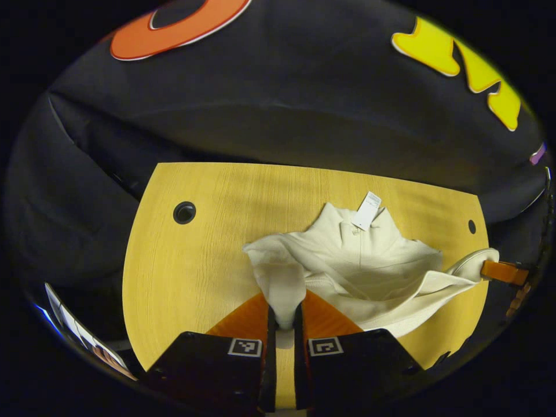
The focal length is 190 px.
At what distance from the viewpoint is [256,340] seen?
0.050 metres

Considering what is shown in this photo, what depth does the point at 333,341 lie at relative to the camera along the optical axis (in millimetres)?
47

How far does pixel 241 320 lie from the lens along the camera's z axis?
0.229 feet

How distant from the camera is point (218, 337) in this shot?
0.165ft

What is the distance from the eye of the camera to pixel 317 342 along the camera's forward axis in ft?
0.159

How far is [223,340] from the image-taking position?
4.9 cm

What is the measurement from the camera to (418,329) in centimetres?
19.0
